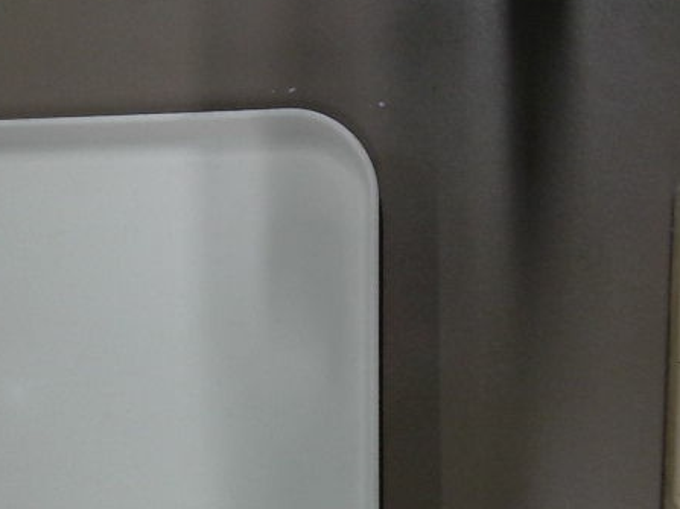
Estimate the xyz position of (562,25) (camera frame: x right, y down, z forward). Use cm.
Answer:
(8.3, -8.6, 26.1)

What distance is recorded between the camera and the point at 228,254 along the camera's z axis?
0.931ft

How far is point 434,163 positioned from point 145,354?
13.8 cm

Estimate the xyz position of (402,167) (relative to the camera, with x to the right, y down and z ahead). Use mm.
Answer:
(24, -33, 271)

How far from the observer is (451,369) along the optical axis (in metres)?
0.260

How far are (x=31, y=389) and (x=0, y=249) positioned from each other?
2.38 inches

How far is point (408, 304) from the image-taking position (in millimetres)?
266

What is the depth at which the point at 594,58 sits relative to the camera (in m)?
0.257

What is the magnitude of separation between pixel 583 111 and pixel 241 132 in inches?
5.21

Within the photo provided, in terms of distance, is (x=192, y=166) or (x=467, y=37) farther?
(x=192, y=166)

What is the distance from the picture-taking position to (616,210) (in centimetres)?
25.0

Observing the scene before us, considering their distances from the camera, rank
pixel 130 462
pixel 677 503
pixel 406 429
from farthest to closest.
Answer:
pixel 130 462, pixel 406 429, pixel 677 503

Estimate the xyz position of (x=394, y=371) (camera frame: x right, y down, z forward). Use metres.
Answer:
(0.021, 0.045, 0.265)

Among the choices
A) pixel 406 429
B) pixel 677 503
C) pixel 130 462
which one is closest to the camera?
pixel 677 503

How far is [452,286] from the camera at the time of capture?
0.860ft

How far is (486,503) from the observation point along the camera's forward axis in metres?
0.252

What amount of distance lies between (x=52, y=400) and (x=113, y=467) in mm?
38

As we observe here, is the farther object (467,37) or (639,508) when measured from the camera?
(467,37)

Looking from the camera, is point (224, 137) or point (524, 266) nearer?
point (524, 266)

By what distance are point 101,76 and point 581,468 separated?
24.6 centimetres

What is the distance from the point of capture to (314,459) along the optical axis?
0.267 meters

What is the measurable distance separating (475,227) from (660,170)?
0.069m

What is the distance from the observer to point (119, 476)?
0.286 metres
